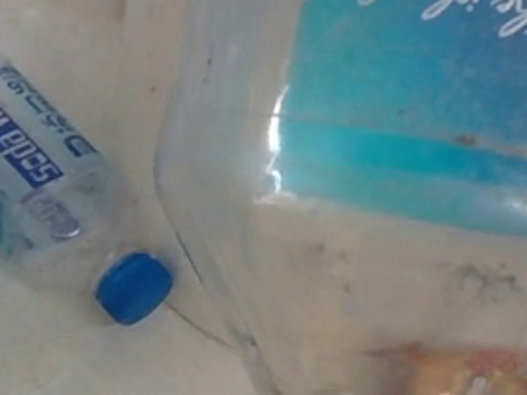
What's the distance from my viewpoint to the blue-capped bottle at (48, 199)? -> approximately 331 mm
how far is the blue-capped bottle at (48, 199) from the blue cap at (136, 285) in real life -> approximately 54 mm
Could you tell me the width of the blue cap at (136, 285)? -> approximately 32 mm
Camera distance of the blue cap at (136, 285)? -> approximately 335 mm
